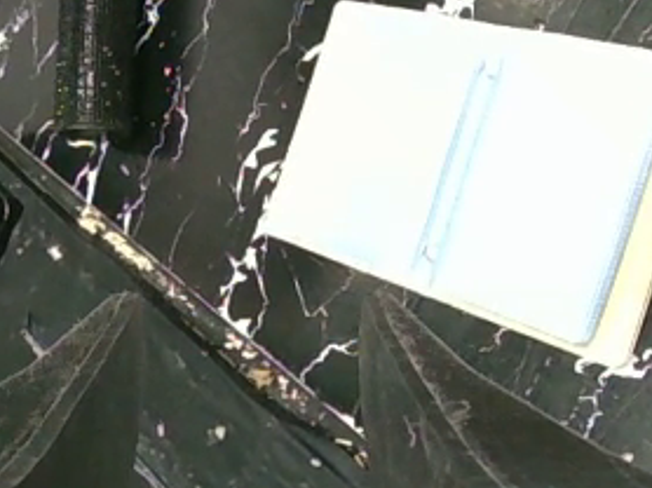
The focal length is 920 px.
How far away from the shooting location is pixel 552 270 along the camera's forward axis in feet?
1.05

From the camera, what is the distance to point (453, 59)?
0.35 meters

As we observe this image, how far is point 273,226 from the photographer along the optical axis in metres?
0.40

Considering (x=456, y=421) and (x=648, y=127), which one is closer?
(x=456, y=421)

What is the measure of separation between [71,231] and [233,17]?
0.483ft

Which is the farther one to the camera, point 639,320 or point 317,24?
point 317,24

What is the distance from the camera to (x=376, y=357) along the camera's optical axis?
130 millimetres

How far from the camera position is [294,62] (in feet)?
1.32

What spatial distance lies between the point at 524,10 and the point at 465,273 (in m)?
0.10

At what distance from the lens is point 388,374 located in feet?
0.39

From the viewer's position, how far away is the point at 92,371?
0.344ft

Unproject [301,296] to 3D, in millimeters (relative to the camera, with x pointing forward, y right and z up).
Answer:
(388, -11, -22)

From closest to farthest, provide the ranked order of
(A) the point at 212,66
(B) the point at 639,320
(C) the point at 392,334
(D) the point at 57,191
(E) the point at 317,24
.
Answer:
(C) the point at 392,334 → (B) the point at 639,320 → (E) the point at 317,24 → (A) the point at 212,66 → (D) the point at 57,191

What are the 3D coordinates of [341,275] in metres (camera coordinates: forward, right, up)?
(0.377, 0.006, -0.013)

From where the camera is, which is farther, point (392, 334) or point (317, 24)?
point (317, 24)

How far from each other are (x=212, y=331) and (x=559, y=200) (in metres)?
0.17

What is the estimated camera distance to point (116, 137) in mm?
452

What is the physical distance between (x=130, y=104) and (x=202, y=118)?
0.04 meters

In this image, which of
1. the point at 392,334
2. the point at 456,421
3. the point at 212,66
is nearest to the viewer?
the point at 456,421

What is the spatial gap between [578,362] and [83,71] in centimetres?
26.4

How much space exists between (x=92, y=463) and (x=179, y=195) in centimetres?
33.8

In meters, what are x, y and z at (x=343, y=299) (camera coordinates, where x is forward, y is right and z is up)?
(0.376, 0.007, -0.022)

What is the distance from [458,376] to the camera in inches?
4.24
